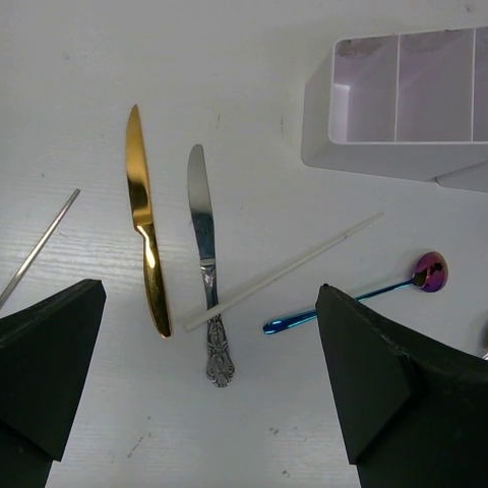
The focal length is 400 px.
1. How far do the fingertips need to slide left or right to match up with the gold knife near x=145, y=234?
Probably 6.7 centimeters left.
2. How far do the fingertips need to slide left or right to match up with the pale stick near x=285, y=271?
Probably 6.4 centimeters right.
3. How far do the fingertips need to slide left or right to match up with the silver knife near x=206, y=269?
Probably 1.1 centimeters left.
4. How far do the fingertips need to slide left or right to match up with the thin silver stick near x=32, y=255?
Probably 16.6 centimeters left.
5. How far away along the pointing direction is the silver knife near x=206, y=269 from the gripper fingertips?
14.1 centimeters or so.
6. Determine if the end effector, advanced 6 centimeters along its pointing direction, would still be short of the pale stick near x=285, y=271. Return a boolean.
True
